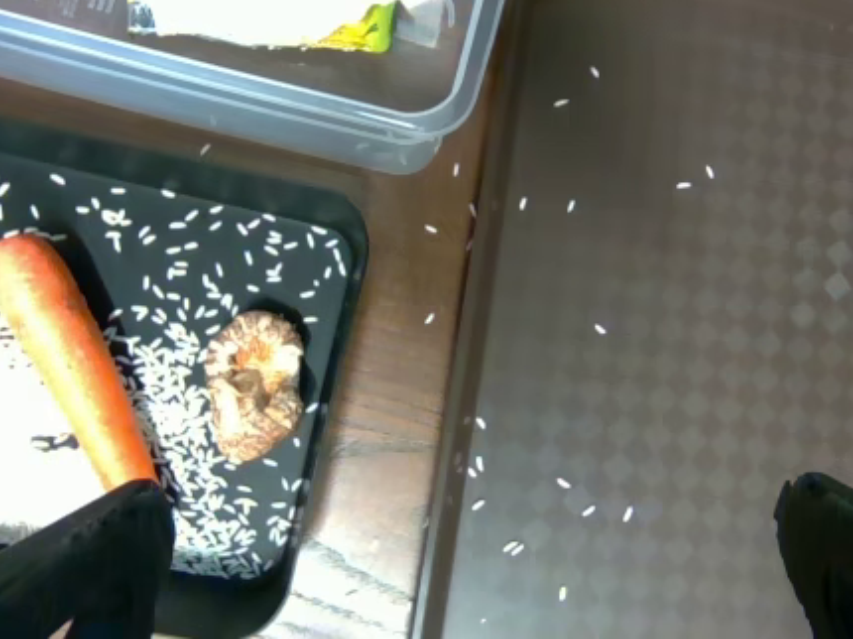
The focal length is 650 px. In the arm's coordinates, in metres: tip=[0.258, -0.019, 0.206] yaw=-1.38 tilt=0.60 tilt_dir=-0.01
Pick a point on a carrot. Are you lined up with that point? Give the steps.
Carrot: pixel (32, 288)
Going straight down, the gripper lands at: (413, 409)
Error right in the picture ≈ -0.160 m
Error up in the picture ≈ 0.049 m
Picture right, in the arm's axes = (cos(yaw), sin(yaw)) = (cos(-1.38), sin(-1.38)) = (0.190, -0.982)
Picture up, in the arm's axes = (-sin(yaw), cos(yaw)) = (0.982, 0.190)
Move = error right × picture right + error up × picture up = -0.160 × (0.190, -0.982) + 0.049 × (0.982, 0.190) = (0.018, 0.166) m
Target = tip + move = (0.258, -0.019) + (0.018, 0.166) = (0.276, 0.147) m
Length of the move = √(0.018² + 0.166²) = 0.167 m
Lined up (within 0.02 m)? 0.167 ≥ 0.02, so no
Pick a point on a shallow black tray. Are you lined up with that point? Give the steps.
Shallow black tray: pixel (756, 324)
Going straight down, the gripper lands at: (413, 409)
Error right in the picture ≈ 0.173 m
Error up in the picture ≈ 0.043 m
Picture right, in the arm's axes = (cos(yaw), sin(yaw)) = (cos(-1.38), sin(-1.38)) = (0.190, -0.982)
Picture up, in the arm's axes = (-sin(yaw), cos(yaw)) = (0.982, 0.190)
Move = error right × picture right + error up × picture up = 0.173 × (0.190, -0.982) + 0.043 × (0.982, 0.190) = (0.075, -0.162) m
Target = tip + move = (0.258, -0.019) + (0.075, -0.162) = (0.333, -0.181) m
Length of the move = √(0.075² + (-0.162)²) = 0.179 m
Lined up (within 0.02 m)? 0.179 ≥ 0.02, so no
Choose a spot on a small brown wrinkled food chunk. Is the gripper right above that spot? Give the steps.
Small brown wrinkled food chunk: pixel (254, 350)
Going straight down, the gripper lands at: (413, 409)
Error right in the picture ≈ -0.070 m
Error up in the picture ≈ 0.026 m
Picture right, in the arm's axes = (cos(yaw), sin(yaw)) = (cos(-1.38), sin(-1.38)) = (0.190, -0.982)
Picture up, in the arm's axes = (-sin(yaw), cos(yaw)) = (0.982, 0.190)
Move = error right × picture right + error up × picture up = -0.070 × (0.190, -0.982) + 0.026 × (0.982, 0.190) = (0.012, 0.074) m
Target = tip + move = (0.258, -0.019) + (0.012, 0.074) = (0.270, 0.055) m
Length of the move = √(0.012² + 0.074²) = 0.075 m
Lined up (within 0.02 m)? 0.075 ≥ 0.02, so no
